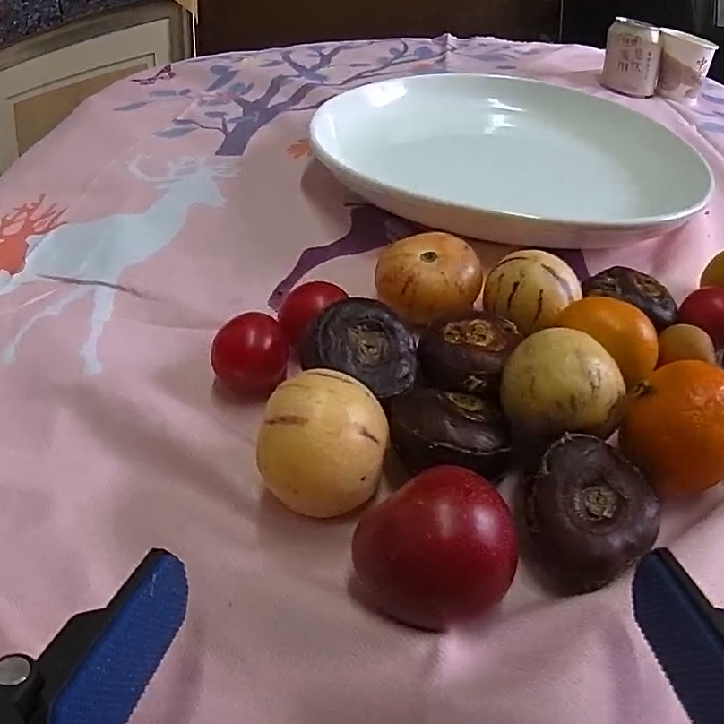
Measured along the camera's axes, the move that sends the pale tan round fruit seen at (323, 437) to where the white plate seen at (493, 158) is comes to 7.8 cm right, 17.2 cm up and 20.0 cm forward.
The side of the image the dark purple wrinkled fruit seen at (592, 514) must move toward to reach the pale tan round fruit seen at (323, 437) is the left.
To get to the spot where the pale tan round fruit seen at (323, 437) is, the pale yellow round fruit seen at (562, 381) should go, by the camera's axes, 6.6 cm left, 1.5 cm down and 1.5 cm back.
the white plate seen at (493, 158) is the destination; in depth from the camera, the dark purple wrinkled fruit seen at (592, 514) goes farther
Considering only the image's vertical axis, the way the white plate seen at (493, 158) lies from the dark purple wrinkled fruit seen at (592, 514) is up.
